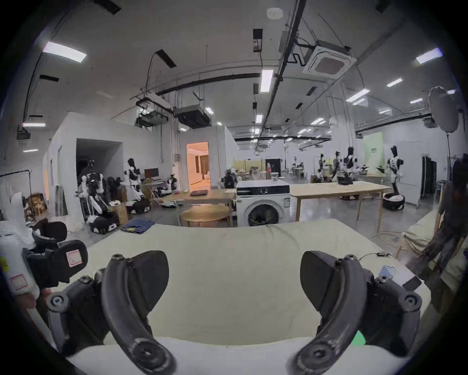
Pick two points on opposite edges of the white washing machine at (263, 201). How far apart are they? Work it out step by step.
Real size ≈ 57.6 cm
Edges: (236, 203), (290, 201)
Size in pixels = √((290 − 236)² + (203 − 201)²) = 54 px
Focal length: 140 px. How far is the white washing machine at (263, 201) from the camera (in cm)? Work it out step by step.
Depth = focal length × real size ÷ size in pixels = 140 × 57.6 ÷ 54 = 149.3 cm
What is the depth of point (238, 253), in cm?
72.5
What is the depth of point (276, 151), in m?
7.472
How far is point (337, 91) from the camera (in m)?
4.272
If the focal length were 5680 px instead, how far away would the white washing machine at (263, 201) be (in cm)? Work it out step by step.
Depth = focal length × real size ÷ size in pixels = 5680 × 57.6 ÷ 54 = 6058.7 cm
